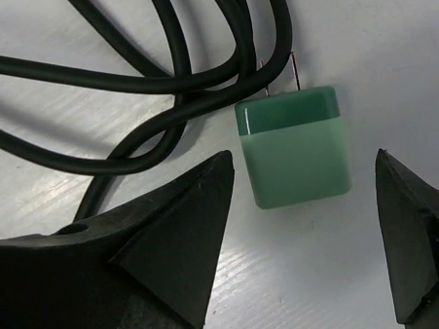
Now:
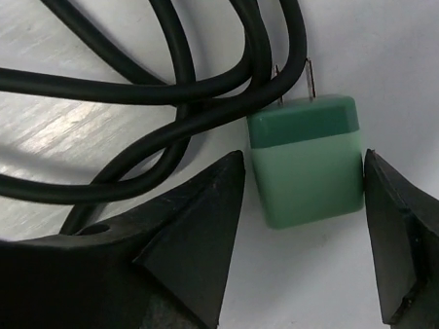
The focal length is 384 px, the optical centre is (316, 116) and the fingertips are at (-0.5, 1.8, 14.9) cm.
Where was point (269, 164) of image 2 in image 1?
[254, 149]
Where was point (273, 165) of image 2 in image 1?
[258, 150]
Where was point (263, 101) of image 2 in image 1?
[248, 91]
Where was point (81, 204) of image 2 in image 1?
[99, 176]
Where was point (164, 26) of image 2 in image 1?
[164, 27]
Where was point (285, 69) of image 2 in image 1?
[269, 63]
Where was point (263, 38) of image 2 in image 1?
[245, 35]
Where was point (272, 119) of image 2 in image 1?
[255, 107]
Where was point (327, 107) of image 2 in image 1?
[307, 95]
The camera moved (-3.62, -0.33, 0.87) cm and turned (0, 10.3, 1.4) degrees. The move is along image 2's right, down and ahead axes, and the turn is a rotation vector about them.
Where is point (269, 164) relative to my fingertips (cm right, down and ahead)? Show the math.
In image 1: (254, 149)
Lens distortion: small
Corrected for the turn = (254, 149) rotated by (0, -10.3, -1.4) degrees = (181, 153)
Shift in x = 181 - 269 = -88 px
Pixels from centre = 181 - 316 = -135 px
Depth = (focal length · move right - pixels from centre · move ahead) / shift = (384 · (-3.62) - (-135) · 0.87) / (-88) = (-1390.08 - (-117.45)) / (-88) = -1272.63 / (-88) = 14.5 cm
Right of the camera = (x - centre x) · depth / focal length = (269 - 316) · 14.5 / 384 = -1.8 cm
Down from the camera = (y - centre y) · depth / focal length = (164 - 116) · 14.5 / 384 = 1.8 cm
Offset = (right, down, depth) - fingertips = (-1.8, 1.8, 14.5) - (-0.5, 1.8, 14.9) = (-1.3, 0.0, -0.4) cm
If I closed now, would that point be between the fingertips? yes
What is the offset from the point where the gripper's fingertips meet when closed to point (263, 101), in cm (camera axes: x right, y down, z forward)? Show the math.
In image 1: (248, 91)
Lens distortion: small
Corrected for the turn = (248, 91) rotated by (0, -10.3, -1.4) degrees = (173, 92)
Shift in x = 173 - 263 = -90 px
Pixels from centre = 173 - 316 = -143 px
Depth = (focal length · move right - pixels from centre · move ahead) / shift = (384 · (-3.62) - (-143) · 0.87) / (-90) = (-1390.08 - (-124.41)) / (-90) = -1265.67 / (-90) = 14.1 cm
Right of the camera = (x - centre x) · depth / focal length = (263 - 316) · 14.1 / 384 = -1.9 cm
Down from the camera = (y - centre y) · depth / focal length = (101 - 116) · 14.1 / 384 = -0.6 cm
Offset = (right, down, depth) - fingertips = (-1.9, -0.6, 14.1) - (-0.5, 1.8, 14.9) = (-1.4, -2.4, -0.8) cm
If I closed now, would that point be between the fingertips? no
